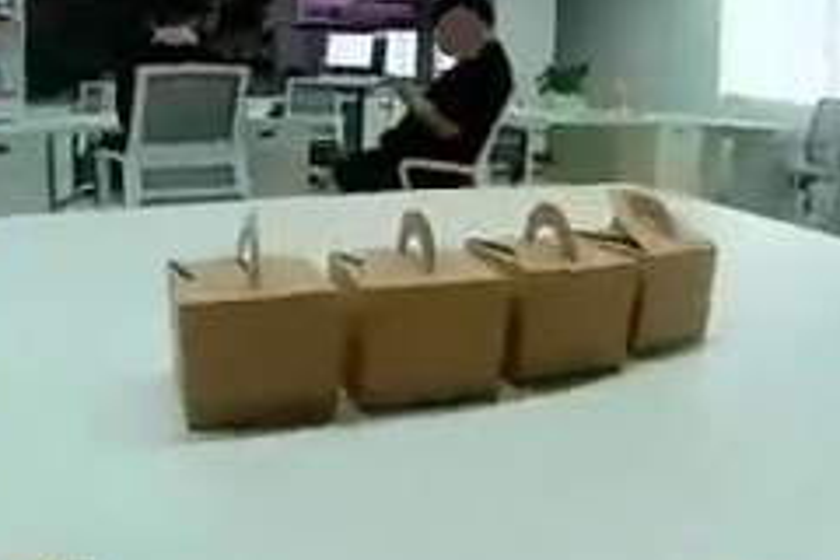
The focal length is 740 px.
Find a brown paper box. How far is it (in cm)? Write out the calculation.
Location: (425, 344)
Edge pixels: (410, 211), (437, 401)
Size in pixels = √((437 - 410)² + (401 - 211)²) = 192 px
Physical size ≈ 13.0 cm
Distance from the camera = focal length × physical size / size in pixels = 740 × 13.0 / 192 = 50.1 cm
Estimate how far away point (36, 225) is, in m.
1.03
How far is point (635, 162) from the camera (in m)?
4.35
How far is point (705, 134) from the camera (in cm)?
452.7
